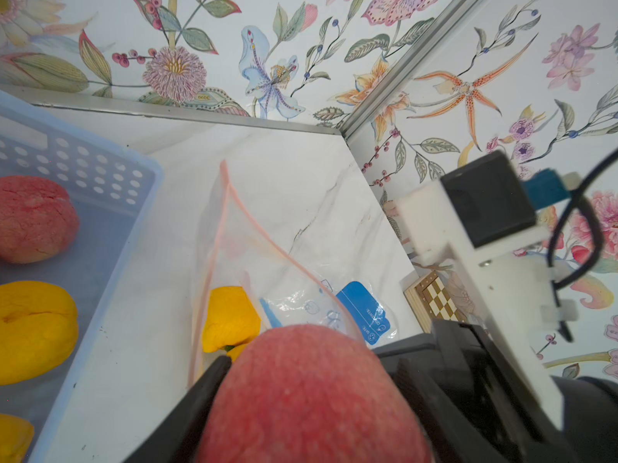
Seen from the camera, the spot at [269, 295] lies at a depth of 14.3 in.
Comparing the spot at [352, 275] and the spot at [135, 129], the smaller distance from the camera belongs to the spot at [135, 129].
The straight-line distance between the spot at [552, 122] and the spot at [269, 295] is 23.0 in.
From the viewpoint of this photo, the spot at [78, 433] is 8.4 in away.
In camera coordinates, the spot at [552, 122] has a depth of 18.4 in.
From the lens, the spot at [163, 317] is about 11.1 in away.
The picture puts the spot at [198, 136] at a depth of 16.2 in.
